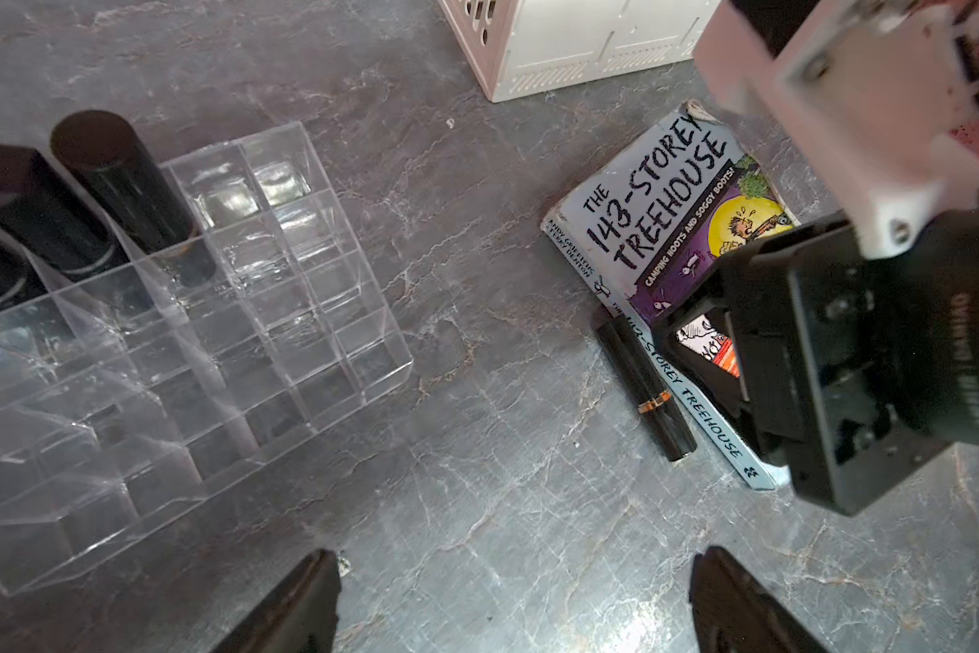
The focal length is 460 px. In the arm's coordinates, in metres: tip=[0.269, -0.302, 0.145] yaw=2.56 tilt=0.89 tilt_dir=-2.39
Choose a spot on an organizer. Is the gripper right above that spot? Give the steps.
Organizer: at (70, 418)
Going straight down, the gripper lands at: (436, 537)
Offset right in the image ≈ -0.156 m
Offset up in the image ≈ 0.045 m
Image right, in the arm's axes = (cos(yaw), sin(yaw)) = (cos(2.56), sin(2.56)) = (-0.836, 0.549)
Image up, in the arm's axes = (-sin(yaw), cos(yaw)) = (-0.549, -0.836)
Move = offset right × image right + offset up × image up = -0.156 × (-0.836, 0.549) + 0.045 × (-0.549, -0.836) = (0.106, -0.123) m
Goal = tip + move = (0.269, -0.302) + (0.106, -0.123) = (0.375, -0.425) m
Distance to move = √(0.106² + (-0.123)²) = 0.162 m
Lined up (within 0.02 m)? 0.162 ≥ 0.02, so no
